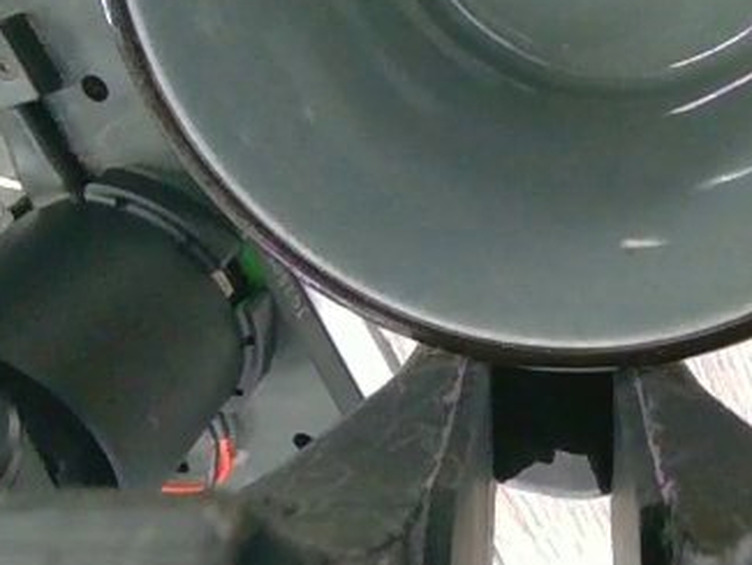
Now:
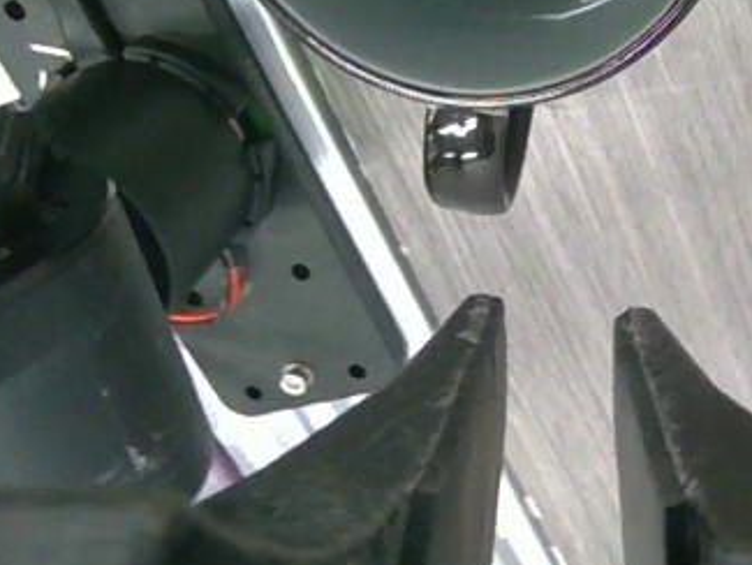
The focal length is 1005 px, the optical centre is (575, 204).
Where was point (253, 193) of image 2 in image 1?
[243, 359]
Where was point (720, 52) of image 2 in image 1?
out of view
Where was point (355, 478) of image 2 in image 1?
on the gripper
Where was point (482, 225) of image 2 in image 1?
hidden
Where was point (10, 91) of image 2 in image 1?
out of view
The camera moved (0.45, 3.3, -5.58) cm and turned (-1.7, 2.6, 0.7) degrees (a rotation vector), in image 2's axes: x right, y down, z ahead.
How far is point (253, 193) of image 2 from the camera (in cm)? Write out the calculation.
Match in image 1: (243, 359)
Lens distortion: small
Corrected for the turn = (243, 359) rotated by (1.7, -2.6, -0.7) degrees = (195, 335)
Shift in y = 335 - 193 = 142 px
Pixels from centre = 335 - 204 = 131 px
Depth = (focal length · move down - pixels from centre · move ahead) / shift = (1005 · 3.3 - 131 · (-5.58)) / 142 = (3316.5 - (-730.98)) / 142 = 4047.48 / 142 = 28.5 cm
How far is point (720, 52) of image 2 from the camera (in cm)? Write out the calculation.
Match in image 1: out of view, so can't triangulate
Estimated depth ≈ 26.4 cm
